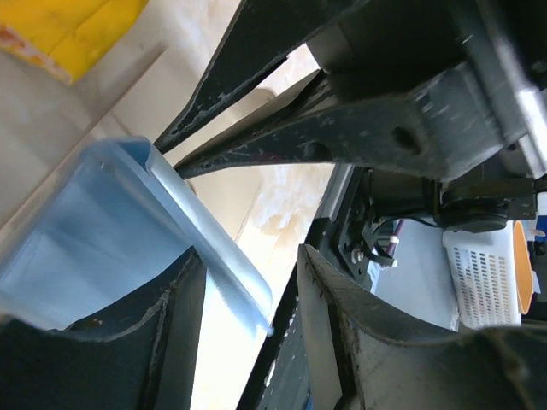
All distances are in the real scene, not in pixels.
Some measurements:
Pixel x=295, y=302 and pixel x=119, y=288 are 16.1 centimeters apart.
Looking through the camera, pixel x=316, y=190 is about 32.4 centimeters away.
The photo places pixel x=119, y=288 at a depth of 15.8 centimeters.
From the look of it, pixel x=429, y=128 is 7.3 centimeters from the camera.
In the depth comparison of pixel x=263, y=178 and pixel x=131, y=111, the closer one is pixel x=131, y=111.
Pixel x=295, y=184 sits 29.6 centimeters from the camera.
